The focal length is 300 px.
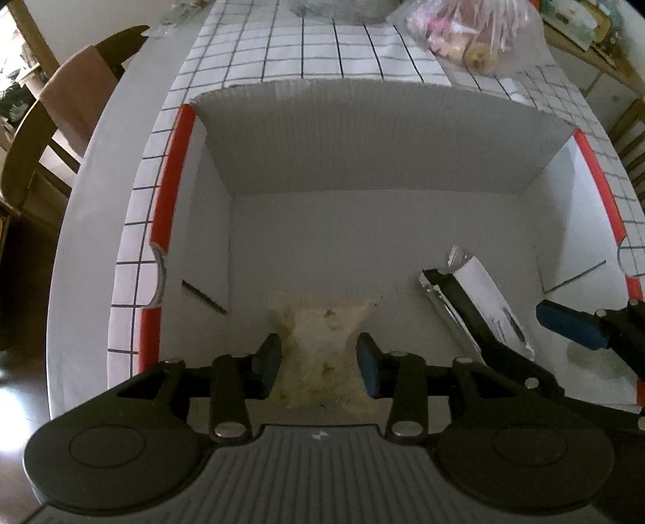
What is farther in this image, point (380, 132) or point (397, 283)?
point (397, 283)

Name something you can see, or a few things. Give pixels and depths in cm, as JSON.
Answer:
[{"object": "pale snack pouch", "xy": [323, 347], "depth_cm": 15.9}, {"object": "white cardboard box", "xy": [363, 153], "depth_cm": 19.9}]

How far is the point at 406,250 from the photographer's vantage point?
8.82 inches

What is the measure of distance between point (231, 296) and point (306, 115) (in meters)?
0.135

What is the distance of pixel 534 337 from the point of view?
7.87 inches

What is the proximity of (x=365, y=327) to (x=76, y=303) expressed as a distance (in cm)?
25.7

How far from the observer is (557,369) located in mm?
191

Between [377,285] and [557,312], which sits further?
[377,285]

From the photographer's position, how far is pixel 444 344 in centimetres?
20.1

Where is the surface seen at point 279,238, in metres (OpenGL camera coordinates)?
(-0.030, 0.023, -0.227)

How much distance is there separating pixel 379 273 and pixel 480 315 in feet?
0.262

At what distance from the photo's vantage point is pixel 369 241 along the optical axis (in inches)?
8.92

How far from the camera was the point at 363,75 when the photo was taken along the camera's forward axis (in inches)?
11.63

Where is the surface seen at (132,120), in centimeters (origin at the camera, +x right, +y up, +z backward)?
(-22.7, 18.0, -28.3)

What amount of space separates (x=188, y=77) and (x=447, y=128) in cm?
32.2

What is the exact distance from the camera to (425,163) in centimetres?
20.7

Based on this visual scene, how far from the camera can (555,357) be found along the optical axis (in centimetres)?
19.4

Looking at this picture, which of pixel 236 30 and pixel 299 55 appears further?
pixel 236 30
